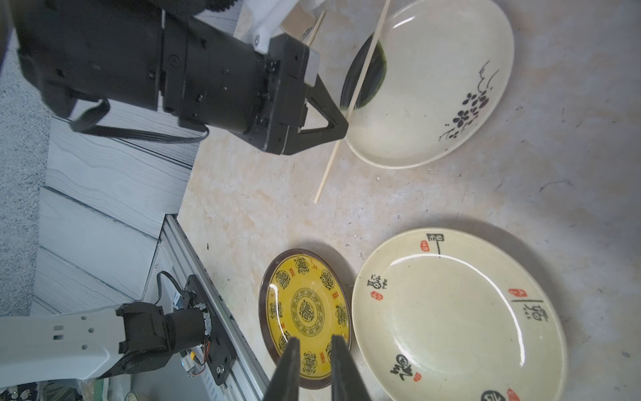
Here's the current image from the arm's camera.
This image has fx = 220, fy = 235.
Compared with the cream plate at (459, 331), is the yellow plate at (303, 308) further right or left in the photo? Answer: left
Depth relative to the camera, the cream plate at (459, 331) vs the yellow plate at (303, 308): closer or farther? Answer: closer
